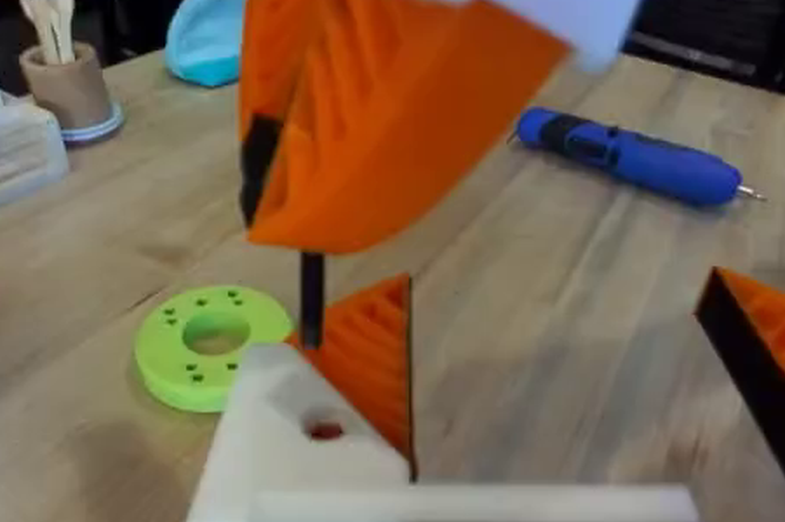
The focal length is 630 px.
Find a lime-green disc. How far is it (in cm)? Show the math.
Pixel: (197, 334)
Edges: (155, 397), (249, 290)
Apparent size = √((249 − 155)² + (397 − 290)²) = 142 px
Physical size ≈ 8.6 cm
Depth = focal length × physical size / apparent size = 630 × 8.6 / 142 = 38.2 cm
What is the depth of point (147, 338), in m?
0.36
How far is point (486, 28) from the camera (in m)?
0.07
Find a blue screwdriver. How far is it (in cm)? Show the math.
Pixel: (677, 171)
Edges: (633, 183), (648, 138)
Apparent size = √((648 − 633)² + (183 − 138)²) = 47 px
Physical size ≈ 4.1 cm
Depth = focal length × physical size / apparent size = 630 × 4.1 / 47 = 55.0 cm
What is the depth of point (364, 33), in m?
0.09
